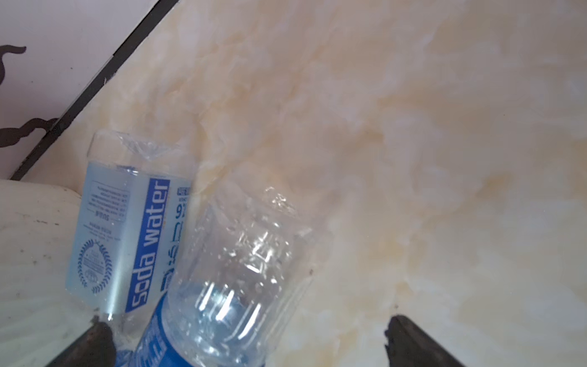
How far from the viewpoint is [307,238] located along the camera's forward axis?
0.17 m

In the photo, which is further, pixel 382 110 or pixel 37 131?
pixel 37 131

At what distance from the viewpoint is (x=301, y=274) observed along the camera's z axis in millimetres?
170

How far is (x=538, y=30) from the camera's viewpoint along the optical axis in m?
0.14

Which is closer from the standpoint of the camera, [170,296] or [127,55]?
[170,296]

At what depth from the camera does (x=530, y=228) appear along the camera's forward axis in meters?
0.14

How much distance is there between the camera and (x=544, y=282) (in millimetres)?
137

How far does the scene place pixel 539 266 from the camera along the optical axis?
137 mm

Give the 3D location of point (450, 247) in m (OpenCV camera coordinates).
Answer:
(0.072, 0.028, 0.147)

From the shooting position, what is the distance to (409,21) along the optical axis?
159 mm

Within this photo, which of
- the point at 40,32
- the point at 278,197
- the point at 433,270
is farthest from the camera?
the point at 40,32

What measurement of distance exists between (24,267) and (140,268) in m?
0.08

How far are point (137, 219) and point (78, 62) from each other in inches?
8.47

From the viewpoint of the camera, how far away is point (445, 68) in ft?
0.50

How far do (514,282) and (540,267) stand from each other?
0.01 meters

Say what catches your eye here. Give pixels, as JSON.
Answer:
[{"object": "blue-labelled bottle", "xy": [229, 282]}, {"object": "soda-water bottle", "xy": [119, 238]}]

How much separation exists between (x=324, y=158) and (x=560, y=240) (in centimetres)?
10.3

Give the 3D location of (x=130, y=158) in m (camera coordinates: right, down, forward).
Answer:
(-0.096, -0.014, 0.152)
